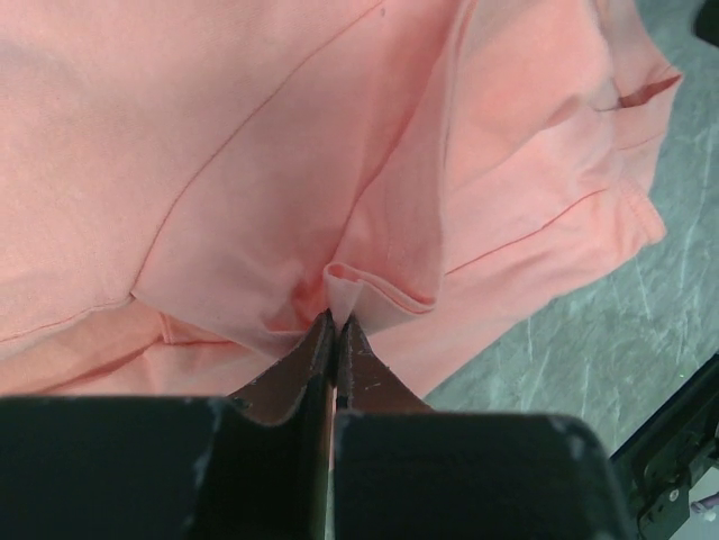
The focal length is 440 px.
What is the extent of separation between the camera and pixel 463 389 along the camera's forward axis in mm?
224

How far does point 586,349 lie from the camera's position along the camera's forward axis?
0.865 ft

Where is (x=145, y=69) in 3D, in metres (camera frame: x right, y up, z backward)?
(-0.063, 0.060, -0.128)

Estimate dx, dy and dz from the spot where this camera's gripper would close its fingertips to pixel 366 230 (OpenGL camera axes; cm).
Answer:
(0.9, 3.3, -0.9)

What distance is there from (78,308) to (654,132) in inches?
10.72

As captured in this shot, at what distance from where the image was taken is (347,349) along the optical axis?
4.30 inches

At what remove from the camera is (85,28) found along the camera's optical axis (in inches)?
4.83

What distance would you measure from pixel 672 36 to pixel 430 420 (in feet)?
0.981

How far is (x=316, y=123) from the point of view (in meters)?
0.152

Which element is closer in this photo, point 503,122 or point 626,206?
point 503,122

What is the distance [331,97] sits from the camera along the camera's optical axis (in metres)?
0.152

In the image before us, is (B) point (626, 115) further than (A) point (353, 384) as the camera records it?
Yes

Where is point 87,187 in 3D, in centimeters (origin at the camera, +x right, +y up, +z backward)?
(-7.8, 2.5, -12.5)

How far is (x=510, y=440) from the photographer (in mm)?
32

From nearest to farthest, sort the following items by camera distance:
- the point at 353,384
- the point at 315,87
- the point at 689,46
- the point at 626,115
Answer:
the point at 353,384 → the point at 315,87 → the point at 626,115 → the point at 689,46

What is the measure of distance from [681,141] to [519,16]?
172 millimetres

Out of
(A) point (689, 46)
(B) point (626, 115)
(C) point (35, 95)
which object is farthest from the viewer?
(A) point (689, 46)

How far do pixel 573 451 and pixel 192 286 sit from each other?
0.126 m

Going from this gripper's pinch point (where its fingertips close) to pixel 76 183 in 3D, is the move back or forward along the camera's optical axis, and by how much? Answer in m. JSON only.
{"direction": "back", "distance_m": 0.025}

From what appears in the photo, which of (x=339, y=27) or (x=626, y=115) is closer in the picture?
(x=339, y=27)

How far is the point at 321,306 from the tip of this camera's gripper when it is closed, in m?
0.013

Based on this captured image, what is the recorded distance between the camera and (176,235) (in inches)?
5.32

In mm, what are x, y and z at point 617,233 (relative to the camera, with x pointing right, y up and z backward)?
(136, 21, -229)

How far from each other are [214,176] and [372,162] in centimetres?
5.7

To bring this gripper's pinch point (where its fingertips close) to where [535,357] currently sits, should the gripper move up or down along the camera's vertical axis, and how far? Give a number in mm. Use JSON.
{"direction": "down", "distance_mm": 29}

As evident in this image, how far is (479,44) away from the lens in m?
0.158

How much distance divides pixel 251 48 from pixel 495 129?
3.68 inches
